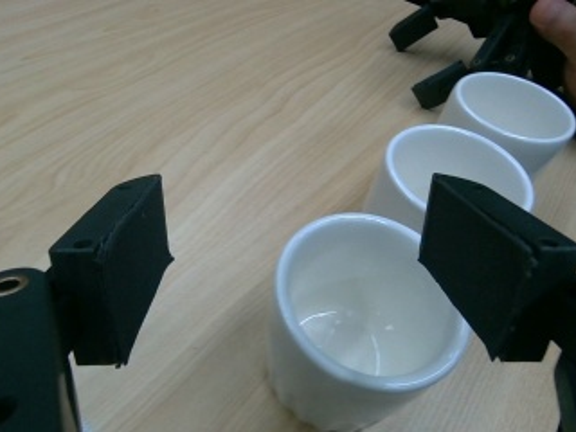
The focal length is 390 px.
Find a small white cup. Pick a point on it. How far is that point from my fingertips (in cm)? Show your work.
Where the fingertips would meet: at (289, 199), depth ≈ 10.8 cm
Small white cup: at (501, 107), depth ≈ 22.4 cm
Forward = object depth - fingertip depth = 22.4 - 10.8 = 11.6 cm
Right of the fingertips ≈ 12.8 cm
Down from the fingertips ≈ -5.9 cm
Total distance = √(forward² + right² + down²) = √(11.6² + 12.8² + (-5.9)²) = 18.3 cm
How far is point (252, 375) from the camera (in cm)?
17.3
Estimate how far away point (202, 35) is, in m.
0.36
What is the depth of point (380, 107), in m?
0.31
